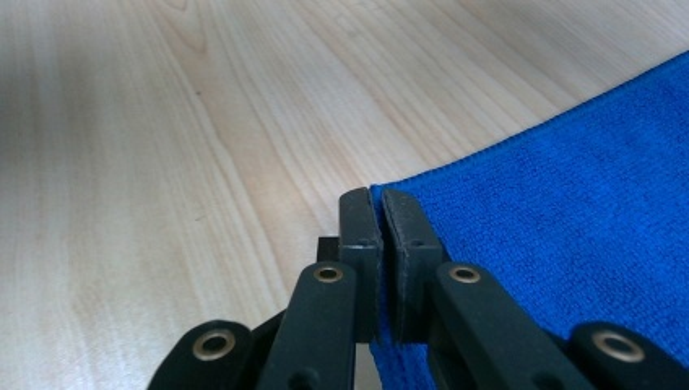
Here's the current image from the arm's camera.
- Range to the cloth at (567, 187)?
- About 117 mm.
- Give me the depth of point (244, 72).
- About 169 mm.
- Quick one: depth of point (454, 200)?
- About 118 mm.
